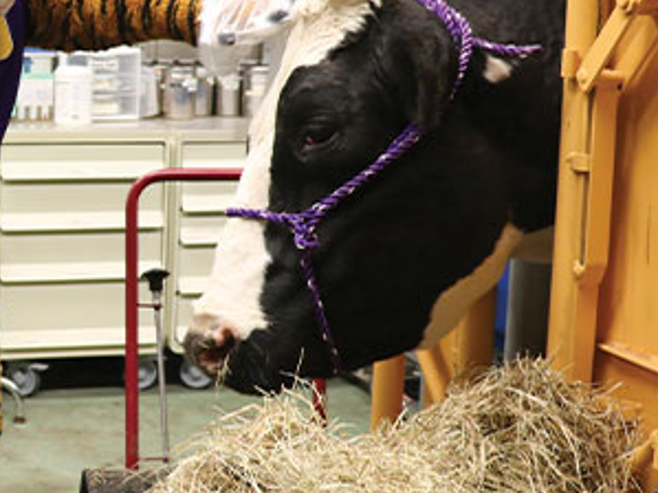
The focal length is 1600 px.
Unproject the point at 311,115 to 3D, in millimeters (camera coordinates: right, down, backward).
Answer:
(-26, -195, -2375)

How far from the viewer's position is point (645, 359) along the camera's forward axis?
2.44 m

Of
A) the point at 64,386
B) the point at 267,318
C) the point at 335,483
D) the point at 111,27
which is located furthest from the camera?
the point at 64,386

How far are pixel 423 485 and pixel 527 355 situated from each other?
2.13 feet

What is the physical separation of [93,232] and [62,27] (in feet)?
7.56

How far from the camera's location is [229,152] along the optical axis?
560 cm

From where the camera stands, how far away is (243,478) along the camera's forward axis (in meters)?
2.06

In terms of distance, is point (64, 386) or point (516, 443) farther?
point (64, 386)

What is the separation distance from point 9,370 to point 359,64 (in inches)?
136

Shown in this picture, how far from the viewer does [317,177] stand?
240 centimetres

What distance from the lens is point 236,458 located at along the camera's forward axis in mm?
2109

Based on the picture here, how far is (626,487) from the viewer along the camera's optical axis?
2363 millimetres

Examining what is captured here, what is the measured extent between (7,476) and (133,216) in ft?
5.85

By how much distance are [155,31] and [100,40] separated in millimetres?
155

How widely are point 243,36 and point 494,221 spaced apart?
0.59 metres

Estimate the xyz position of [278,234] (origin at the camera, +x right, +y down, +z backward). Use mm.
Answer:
(-76, -18, -2419)

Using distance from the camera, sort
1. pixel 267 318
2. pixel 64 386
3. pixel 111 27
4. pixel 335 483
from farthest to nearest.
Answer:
pixel 64 386 > pixel 111 27 > pixel 267 318 > pixel 335 483

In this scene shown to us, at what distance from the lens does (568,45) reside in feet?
8.06

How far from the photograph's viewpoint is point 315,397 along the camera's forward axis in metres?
2.49

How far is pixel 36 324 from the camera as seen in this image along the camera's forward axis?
537 centimetres

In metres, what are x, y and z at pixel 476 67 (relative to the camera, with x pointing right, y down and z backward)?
(0.22, -0.27, -2.44)

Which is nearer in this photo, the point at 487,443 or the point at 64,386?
the point at 487,443
